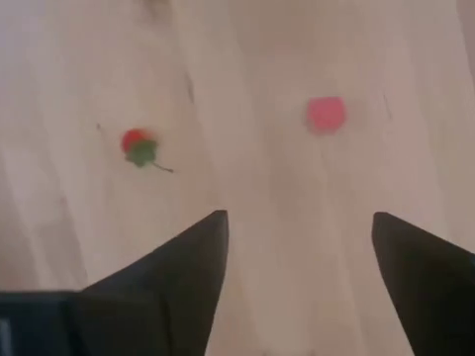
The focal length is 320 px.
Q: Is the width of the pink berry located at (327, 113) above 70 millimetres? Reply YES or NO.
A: NO
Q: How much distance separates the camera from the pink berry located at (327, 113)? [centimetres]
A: Estimated at 28.0 centimetres.
